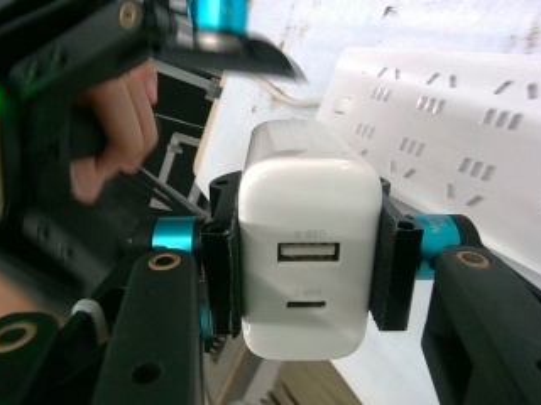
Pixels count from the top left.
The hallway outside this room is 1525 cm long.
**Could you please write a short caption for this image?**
A white USB charger is held between the jaws of a black and blue gripper.

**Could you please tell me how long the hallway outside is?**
The hallway outside is 1525 cm long.

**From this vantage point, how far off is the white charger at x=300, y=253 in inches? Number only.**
3.5

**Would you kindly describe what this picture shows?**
A black gripper with bright blue parts holds a white USB charger near a white power strip on a pale surface, with a person's hand blurred at the left.

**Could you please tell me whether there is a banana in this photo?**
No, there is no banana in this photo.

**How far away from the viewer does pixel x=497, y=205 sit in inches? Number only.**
6.6

